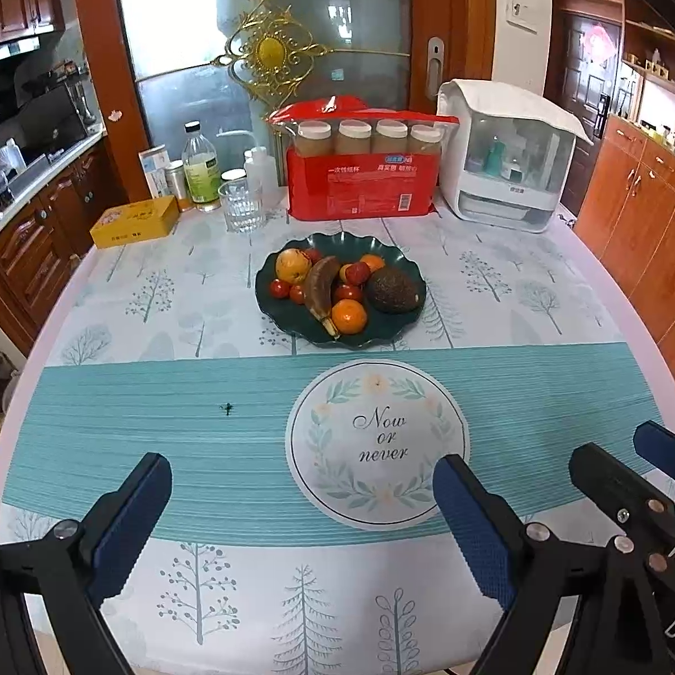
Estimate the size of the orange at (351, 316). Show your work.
True size: about 4.4 cm
Opposite edges: (331, 316), (367, 316)
Size in the image = 367 - 331 = 36 px
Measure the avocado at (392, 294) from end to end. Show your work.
True size: about 6.3 cm
Opposite edges: (379, 268), (401, 312)
Size in the image = sqrt((401 - 379)^2 + (312 - 268)^2) = 49 px
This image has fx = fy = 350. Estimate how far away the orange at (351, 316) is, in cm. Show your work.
Distance from the camera = focal length * true size / size in the image = 350 * 4.4 / 36 = 42.8 cm
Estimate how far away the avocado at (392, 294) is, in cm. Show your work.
Distance from the camera = focal length * true size / size in the image = 350 * 6.3 / 49 = 45.0 cm
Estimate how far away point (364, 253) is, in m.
0.531
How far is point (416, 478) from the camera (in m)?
0.330
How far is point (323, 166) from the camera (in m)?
0.513
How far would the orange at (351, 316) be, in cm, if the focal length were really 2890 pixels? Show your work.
Distance from the camera = focal length * true size / size in the image = 2890 * 4.4 / 36 = 353.2 cm
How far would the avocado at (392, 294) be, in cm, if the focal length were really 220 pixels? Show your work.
Distance from the camera = focal length * true size / size in the image = 220 * 6.3 / 49 = 28.3 cm
